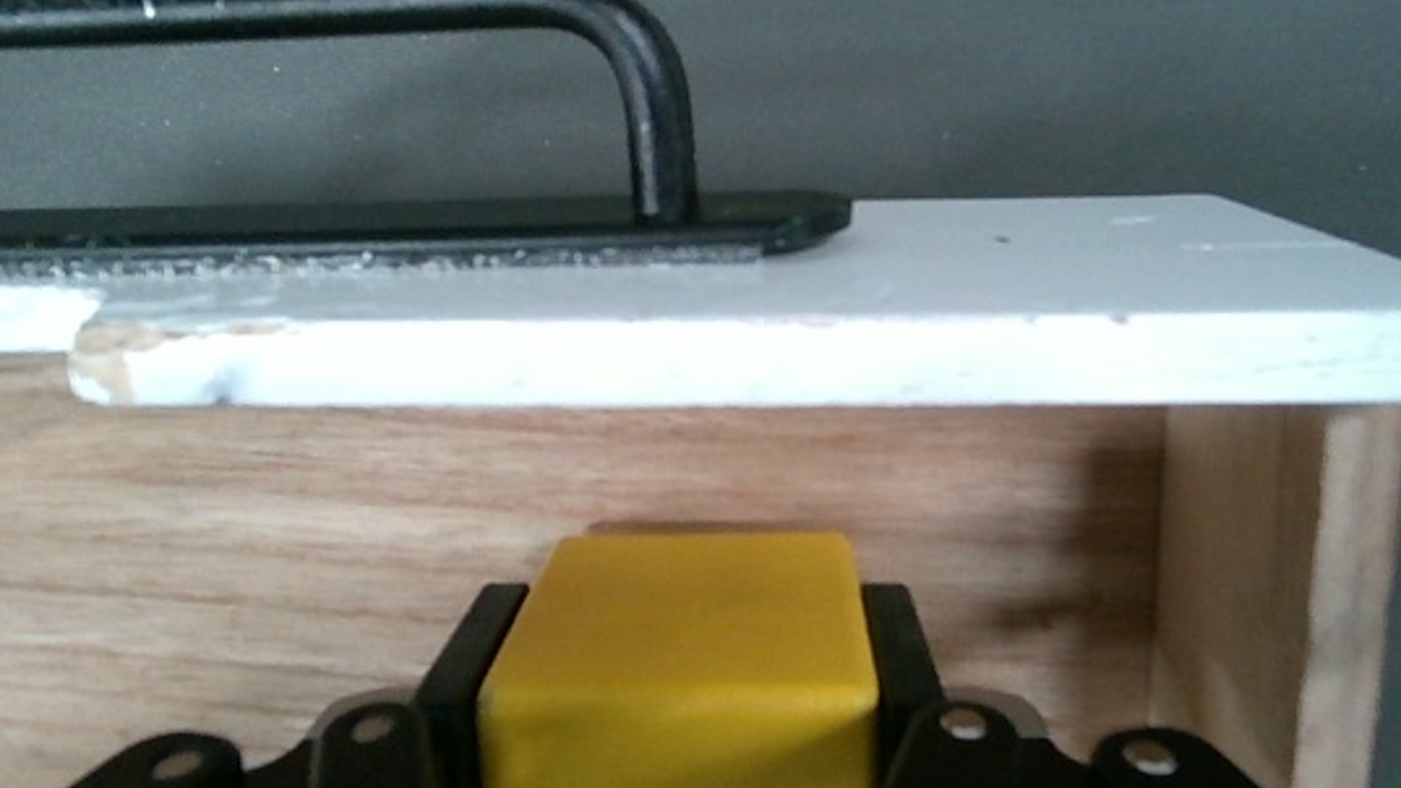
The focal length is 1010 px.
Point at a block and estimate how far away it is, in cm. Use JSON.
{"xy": [677, 700], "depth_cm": 11.7}
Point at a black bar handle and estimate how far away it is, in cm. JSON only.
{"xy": [468, 1], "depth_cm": 12.2}
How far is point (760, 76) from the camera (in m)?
0.269
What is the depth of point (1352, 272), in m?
0.105
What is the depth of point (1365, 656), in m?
0.113
